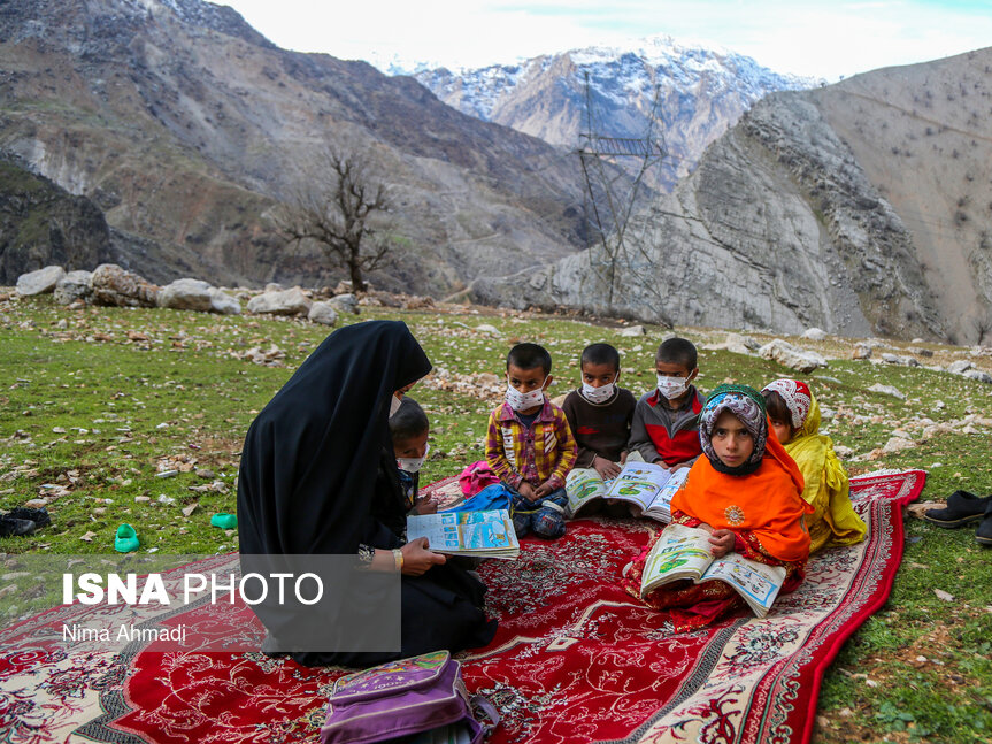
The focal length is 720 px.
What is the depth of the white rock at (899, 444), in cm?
700.4
